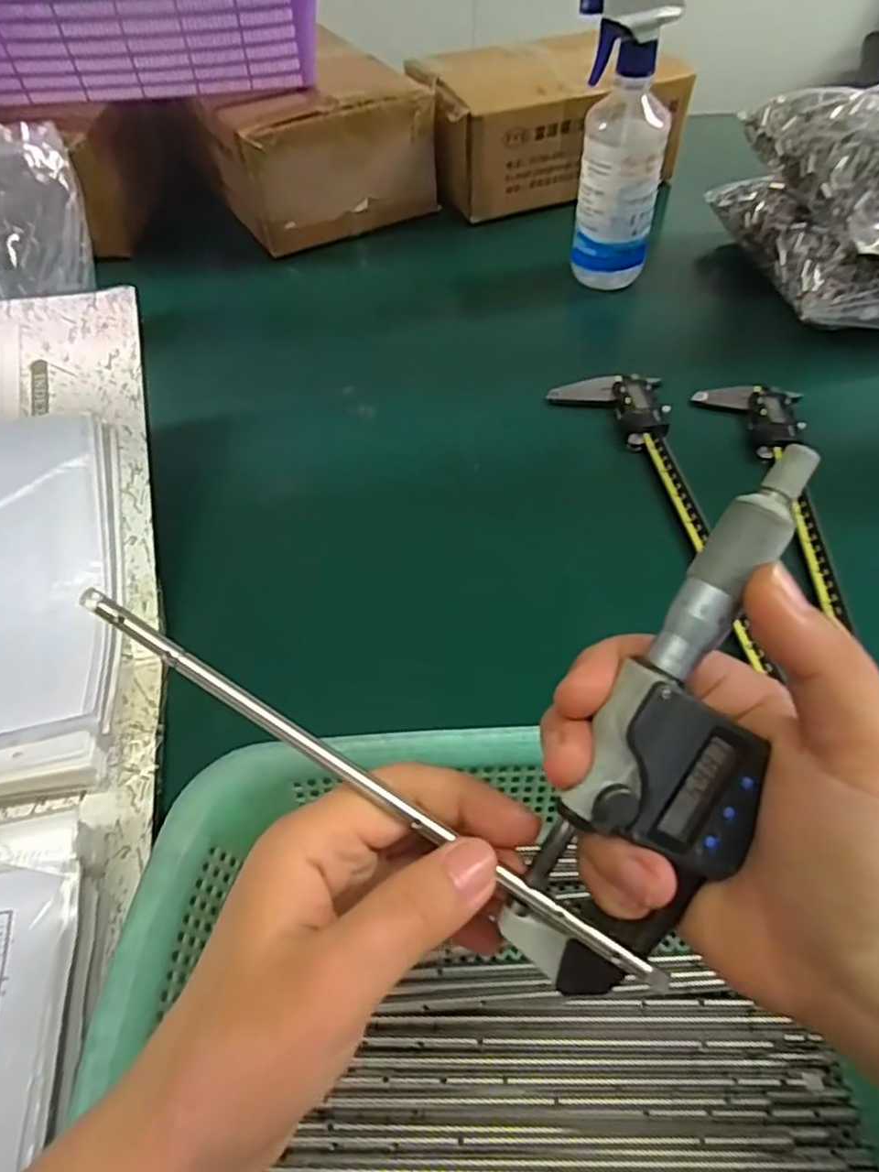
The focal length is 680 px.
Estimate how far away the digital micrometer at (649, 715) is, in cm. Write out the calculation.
Edges: (815, 449), (559, 992)
Physical size ~ 16.0 cm
Size in the image = sqrt((815 - 559)**2 + (992 - 449)**2) = 600 px
Distance from the camera = focal length * physical size / size in the image = 680 * 16.0 / 600 = 18.1 cm
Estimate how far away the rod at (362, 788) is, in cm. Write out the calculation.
Edges: (81, 595), (662, 988)
Physical size ~ 19.7 cm
Size in the image = sqrt((662 - 81)**2 + (988 - 595)**2) = 701 px
Distance from the camera = focal length * physical size / size in the image = 680 * 19.7 / 701 = 19.1 cm
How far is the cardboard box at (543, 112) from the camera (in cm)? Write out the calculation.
Edges: (435, 145), (694, 84)
Physical size ~ 29.5 cm
Size in the image = sqrt((694 - 435)**2 + (145 - 84)**2) = 266 px
Distance from the camera = focal length * physical size / size in the image = 680 * 29.5 / 266 = 75.4 cm
